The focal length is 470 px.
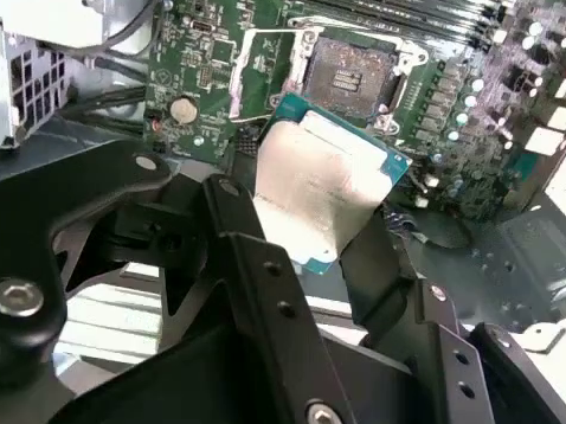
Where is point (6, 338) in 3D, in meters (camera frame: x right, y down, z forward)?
(-0.035, 0.016, 0.057)

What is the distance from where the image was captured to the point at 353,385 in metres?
0.08

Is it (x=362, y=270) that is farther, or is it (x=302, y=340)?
(x=362, y=270)

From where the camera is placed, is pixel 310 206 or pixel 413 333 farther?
pixel 310 206

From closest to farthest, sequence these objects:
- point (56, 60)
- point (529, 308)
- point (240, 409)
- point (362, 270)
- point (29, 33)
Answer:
point (240, 409)
point (362, 270)
point (29, 33)
point (529, 308)
point (56, 60)

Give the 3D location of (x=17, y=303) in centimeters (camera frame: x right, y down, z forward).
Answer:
(-3.6, 1.2, 6.1)

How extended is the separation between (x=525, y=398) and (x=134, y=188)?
0.09m

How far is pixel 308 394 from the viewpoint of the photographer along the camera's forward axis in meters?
0.06

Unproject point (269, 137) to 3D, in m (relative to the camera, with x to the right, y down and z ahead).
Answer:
(-0.004, -0.021, 0.138)

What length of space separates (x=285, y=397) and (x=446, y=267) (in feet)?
1.02

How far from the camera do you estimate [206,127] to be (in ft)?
1.21

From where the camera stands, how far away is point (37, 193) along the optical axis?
81 mm

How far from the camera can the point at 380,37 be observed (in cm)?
33.2

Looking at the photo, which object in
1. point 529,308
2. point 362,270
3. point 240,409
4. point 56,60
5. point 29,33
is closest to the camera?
point 240,409

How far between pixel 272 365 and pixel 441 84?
1.061 feet

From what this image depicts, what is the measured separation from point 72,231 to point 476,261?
0.34 m

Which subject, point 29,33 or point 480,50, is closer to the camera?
point 29,33

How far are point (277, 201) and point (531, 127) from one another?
0.915ft

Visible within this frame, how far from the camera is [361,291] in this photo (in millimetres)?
138

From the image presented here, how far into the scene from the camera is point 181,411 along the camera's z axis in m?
0.06

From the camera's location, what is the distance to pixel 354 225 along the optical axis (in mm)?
149

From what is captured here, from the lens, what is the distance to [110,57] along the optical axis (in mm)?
357
